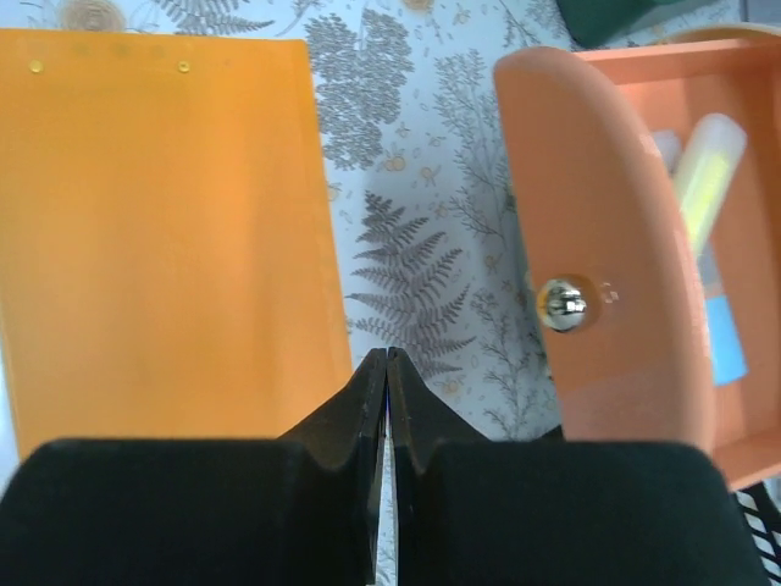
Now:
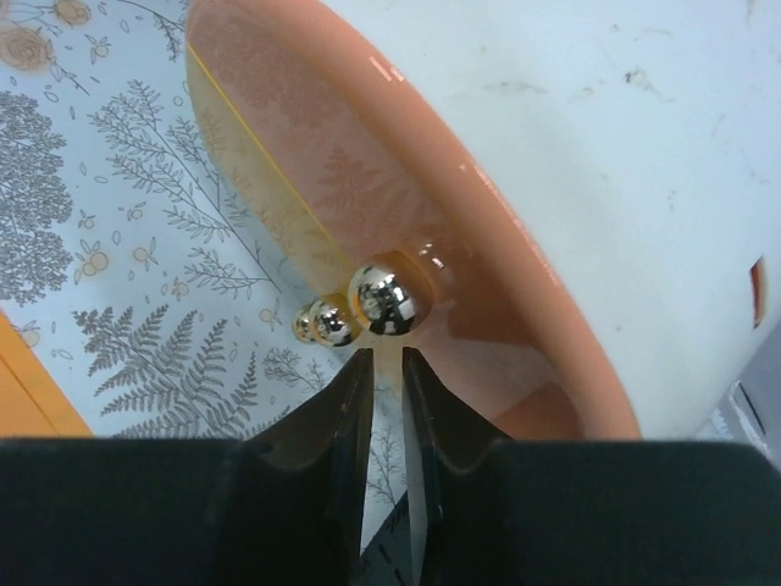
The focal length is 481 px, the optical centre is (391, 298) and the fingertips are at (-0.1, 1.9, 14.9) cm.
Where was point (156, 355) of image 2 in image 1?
[405, 251]
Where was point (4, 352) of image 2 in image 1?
[311, 197]
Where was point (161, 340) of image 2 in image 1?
[413, 241]
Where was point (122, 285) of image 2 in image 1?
[406, 188]
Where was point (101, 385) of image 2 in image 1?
[361, 252]
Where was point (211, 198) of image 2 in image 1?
[489, 157]
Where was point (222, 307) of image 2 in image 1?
[463, 239]
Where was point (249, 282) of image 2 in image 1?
[488, 231]
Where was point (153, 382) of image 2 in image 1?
[394, 269]
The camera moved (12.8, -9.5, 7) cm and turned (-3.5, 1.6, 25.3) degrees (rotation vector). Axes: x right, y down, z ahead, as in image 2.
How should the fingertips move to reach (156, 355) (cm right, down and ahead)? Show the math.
In image 1: (405, 251)
Lens distortion: small
Without the rotation = (405, 251) rotated by (3.5, -1.6, -25.3) degrees = (364, 223)
Disparity in x = 364 - 156 = 208 px
Pixels from centre = 364 - 391 = -27 px
Depth = (focal length * move right - pixels from centre * move ahead) / disparity = (481 * 12.8 - (-27) * 7) / 208 = (6156.8 - (-189)) / 208 = 6345.8 / 208 = 30.5 cm
Right of the camera = (x - centre x) * depth / focal length = (156 - 391) * 30.5 / 481 = -14.9 cm
Down from the camera = (y - centre y) * depth / focal length = (355 - 298) * 30.5 / 481 = 3.6 cm
From the fingertips = (right, down, depth) - fingertips = (-14.9, 3.6, 30.5) - (-0.1, 1.9, 14.9) = (-14.8, 1.7, 15.6) cm
Between the fingers? no
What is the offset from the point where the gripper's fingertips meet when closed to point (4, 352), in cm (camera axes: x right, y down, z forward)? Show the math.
In image 1: (311, 197)
Lens distortion: small
Without the rotation = (311, 197) rotated by (3.5, -1.6, -25.3) degrees = (254, 214)
Disparity in x = 254 - 4 = 250 px
Pixels from centre = 254 - 391 = -137 px
Depth = (focal length * move right - pixels from centre * move ahead) / disparity = (481 * 12.8 - (-137) * 7) / 250 = (6156.8 - (-959)) / 250 = 7115.8 / 250 = 28.5 cm
Right of the camera ~ -23.3 cm
Down from the camera ~ 3.2 cm
From the fingertips = (right, down, depth) - fingertips = (-23.3, 3.2, 28.5) - (-0.1, 1.9, 14.9) = (-23.2, 1.3, 13.6) cm
Between the fingers? no
